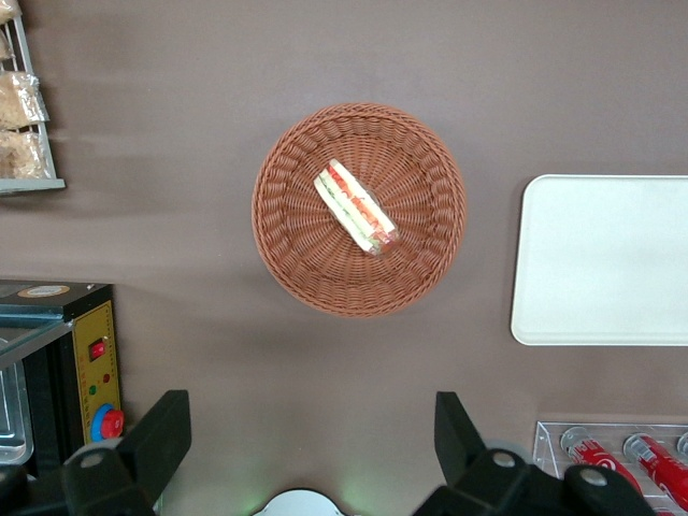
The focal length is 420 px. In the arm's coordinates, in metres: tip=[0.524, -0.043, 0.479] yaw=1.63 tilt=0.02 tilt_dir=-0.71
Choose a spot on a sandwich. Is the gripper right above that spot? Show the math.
Sandwich: at (355, 208)
Going straight down, the gripper lands at: (342, 241)
Gap right in the image ≈ 0.019 m
Gap up in the image ≈ 0.054 m
Image right, in the arm's axes = (cos(yaw), sin(yaw)) = (cos(1.63), sin(1.63)) = (-0.059, 0.998)
Image up, in the arm's axes = (-sin(yaw), cos(yaw)) = (-0.998, -0.059)
Move = gap right × image right + gap up × image up = 0.019 × (-0.059, 0.998) + 0.054 × (-0.998, -0.059) = (-0.055, 0.016) m
Goal = tip + move = (0.524, -0.043) + (-0.055, 0.016) = (0.469, -0.027) m
Length of the move = √((-0.055)² + 0.016²) = 0.057 m
Lined up (within 0.02 m)? 0.057 ≥ 0.02, so no
